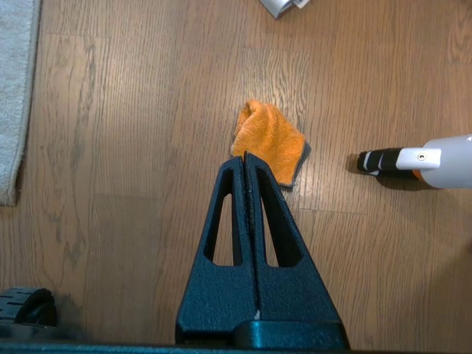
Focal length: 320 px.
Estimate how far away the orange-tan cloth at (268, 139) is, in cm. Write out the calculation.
Real span ≈ 13.3 cm
Edge pixels: (237, 120), (300, 159)
Apparent span = √((300 - 237)² + (159 - 120)²) = 74 px
Depth = focal length × real span / apparent span = 320 × 13.3 / 74 = 57.5 cm
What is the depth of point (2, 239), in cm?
59.5
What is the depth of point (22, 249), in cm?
59.3
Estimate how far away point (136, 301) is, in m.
0.58
